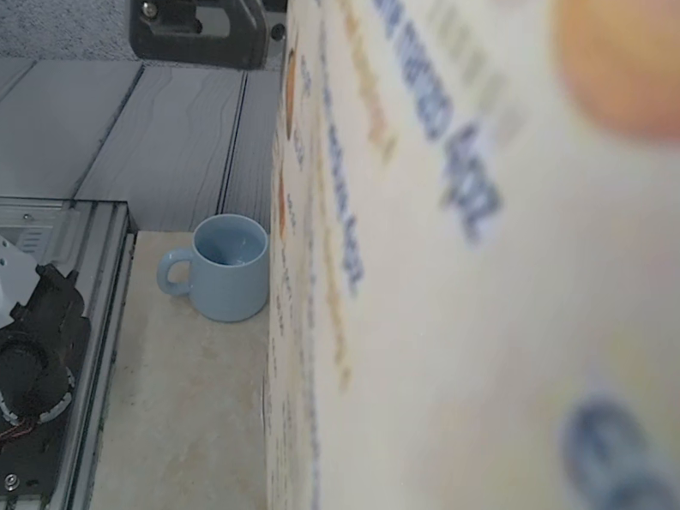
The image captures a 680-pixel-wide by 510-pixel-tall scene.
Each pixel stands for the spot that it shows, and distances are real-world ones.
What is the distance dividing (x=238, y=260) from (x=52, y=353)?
24.6cm

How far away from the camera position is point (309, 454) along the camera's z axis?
0.093 meters

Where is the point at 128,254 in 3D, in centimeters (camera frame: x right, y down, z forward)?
(-28.2, -0.2, 74.7)

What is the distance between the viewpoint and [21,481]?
1.738 ft

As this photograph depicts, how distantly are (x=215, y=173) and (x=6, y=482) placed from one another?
0.417 m

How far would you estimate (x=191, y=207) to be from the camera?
0.816 meters

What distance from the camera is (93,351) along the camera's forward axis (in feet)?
2.084

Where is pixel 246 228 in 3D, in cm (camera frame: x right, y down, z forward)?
(-11.6, -3.1, 69.1)

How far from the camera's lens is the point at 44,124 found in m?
0.709

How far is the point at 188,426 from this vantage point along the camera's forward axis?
598 mm

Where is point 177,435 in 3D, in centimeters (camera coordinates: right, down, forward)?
(-16.7, 16.9, 59.1)

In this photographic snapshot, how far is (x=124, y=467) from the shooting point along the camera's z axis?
56.1cm

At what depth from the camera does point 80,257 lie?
0.719 meters

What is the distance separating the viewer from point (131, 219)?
2.681 feet
